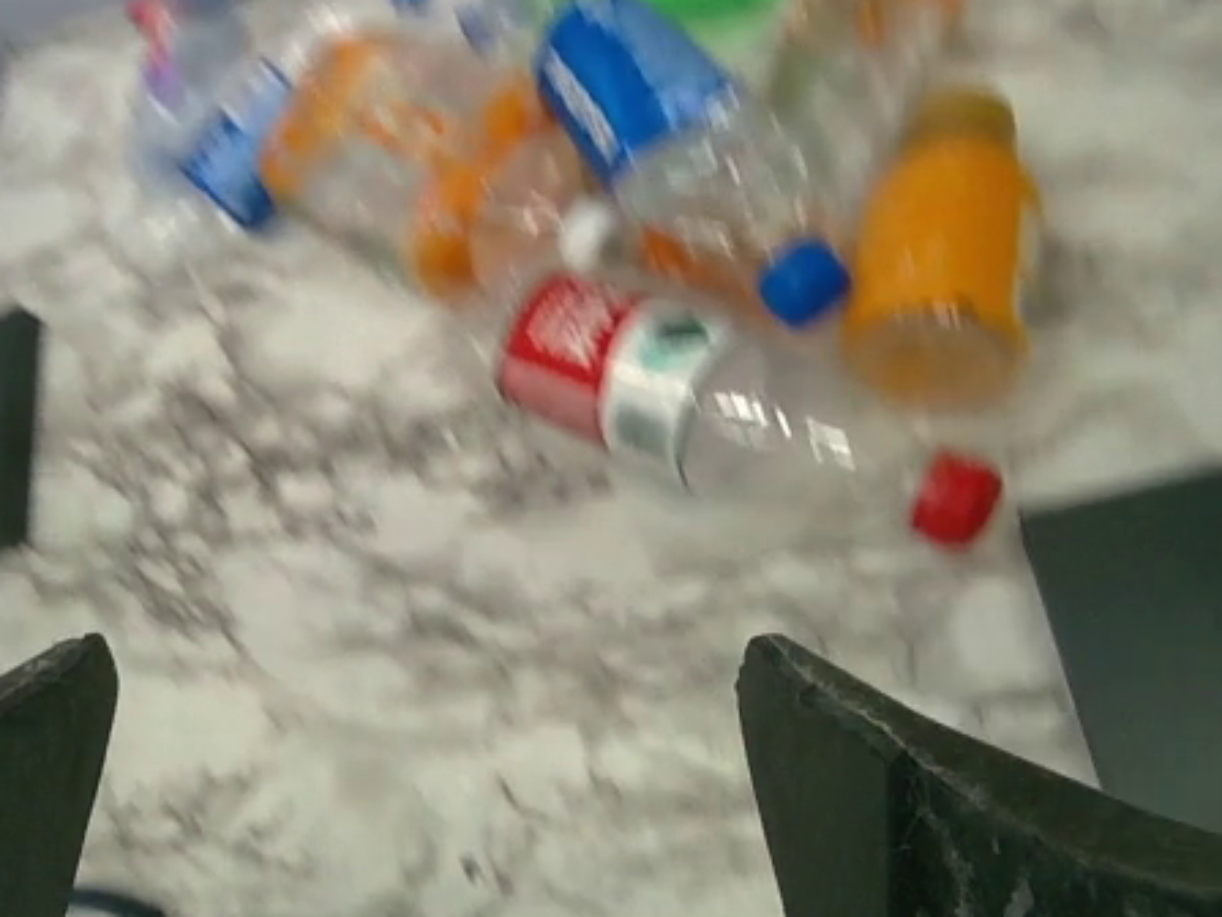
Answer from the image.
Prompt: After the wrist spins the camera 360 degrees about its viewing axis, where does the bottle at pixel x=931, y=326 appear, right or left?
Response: right

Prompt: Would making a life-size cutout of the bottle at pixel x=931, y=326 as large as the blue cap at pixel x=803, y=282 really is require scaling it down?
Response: yes

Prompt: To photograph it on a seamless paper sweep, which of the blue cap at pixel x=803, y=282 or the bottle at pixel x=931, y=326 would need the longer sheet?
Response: the bottle

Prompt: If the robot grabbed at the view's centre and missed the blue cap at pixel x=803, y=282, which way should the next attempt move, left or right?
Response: right

